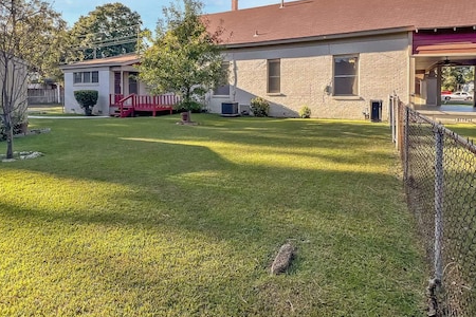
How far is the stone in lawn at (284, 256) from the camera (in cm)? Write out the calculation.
Edges: (290, 242), (275, 274)
Physical span ≈ 29.8 cm
Span in pixels = √((290 − 275)² + (274 − 242)²) = 35 px
Focal length ≈ 350 px
Depth = focal length × physical span ÷ span in pixels = 350 × 29.8 ÷ 35 = 298.0 cm
